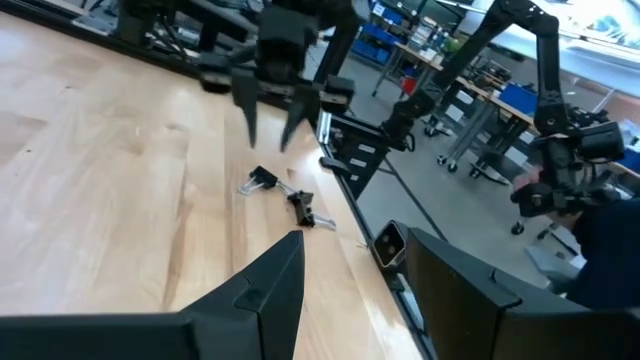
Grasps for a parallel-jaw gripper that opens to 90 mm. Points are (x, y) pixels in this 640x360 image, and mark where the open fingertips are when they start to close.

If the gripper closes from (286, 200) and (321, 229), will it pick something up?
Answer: No

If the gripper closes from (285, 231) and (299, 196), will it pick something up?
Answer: No

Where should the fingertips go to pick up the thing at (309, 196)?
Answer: [[293, 189], [310, 229]]

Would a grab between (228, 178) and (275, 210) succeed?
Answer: No

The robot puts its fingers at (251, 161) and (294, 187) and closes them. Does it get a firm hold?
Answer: No

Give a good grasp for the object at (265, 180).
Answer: [[245, 182], [279, 178]]

